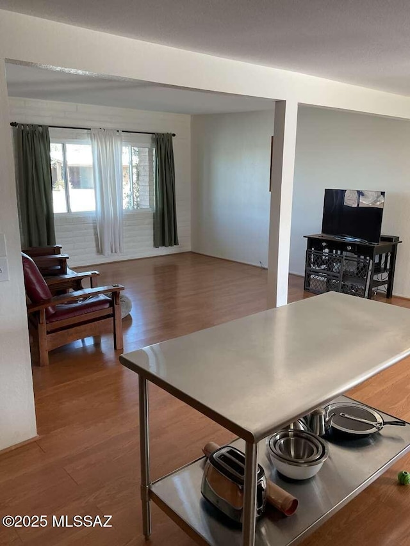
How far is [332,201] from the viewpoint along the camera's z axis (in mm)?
5297

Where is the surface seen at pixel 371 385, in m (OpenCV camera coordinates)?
(1.19, 0.80, 3.12)

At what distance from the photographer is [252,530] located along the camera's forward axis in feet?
4.36

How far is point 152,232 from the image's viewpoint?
293 inches

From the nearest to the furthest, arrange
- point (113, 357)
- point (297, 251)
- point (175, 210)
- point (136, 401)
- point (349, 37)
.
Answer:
1. point (349, 37)
2. point (136, 401)
3. point (113, 357)
4. point (297, 251)
5. point (175, 210)

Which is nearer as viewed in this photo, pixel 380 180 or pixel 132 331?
pixel 132 331

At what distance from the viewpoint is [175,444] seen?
7.92 feet

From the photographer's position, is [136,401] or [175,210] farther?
[175,210]

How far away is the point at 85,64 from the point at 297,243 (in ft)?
14.7

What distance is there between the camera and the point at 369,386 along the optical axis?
3.10 meters

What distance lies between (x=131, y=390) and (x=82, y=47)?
2115 mm

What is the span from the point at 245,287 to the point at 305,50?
133 inches

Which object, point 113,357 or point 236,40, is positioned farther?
point 113,357

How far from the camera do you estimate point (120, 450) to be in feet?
7.75

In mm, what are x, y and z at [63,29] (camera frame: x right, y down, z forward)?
(-697, -1201, 2158)

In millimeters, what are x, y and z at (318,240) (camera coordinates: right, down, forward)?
(1372, -394, 5281)

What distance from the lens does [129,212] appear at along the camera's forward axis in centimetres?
711

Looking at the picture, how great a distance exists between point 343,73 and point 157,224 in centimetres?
449

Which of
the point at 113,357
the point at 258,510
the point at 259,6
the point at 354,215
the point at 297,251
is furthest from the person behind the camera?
the point at 297,251

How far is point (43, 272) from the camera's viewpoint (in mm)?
4496

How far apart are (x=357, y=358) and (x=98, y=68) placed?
192cm

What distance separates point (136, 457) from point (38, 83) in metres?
3.88

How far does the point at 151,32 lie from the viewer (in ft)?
7.47
